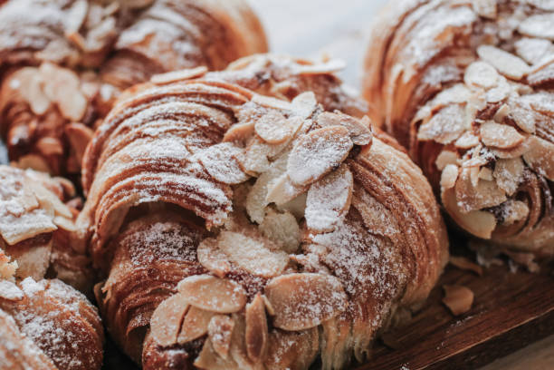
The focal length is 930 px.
Measured in 3D, the distance from the sliced almond at 305,299 to the almond croissant at 251,228 is 28 millimetres.
The image puts pixel 360,247 at a depth of 254 millimetres.
In the depth comparison of the sliced almond at 305,299 and pixel 452,201, the closer one is the sliced almond at 305,299.
The almond croissant at 251,228 sits 259 millimetres from the camera.
The depth of pixel 138,241 is 260 millimetres.
Looking through the camera, pixel 404,270 is about 262 millimetres away.
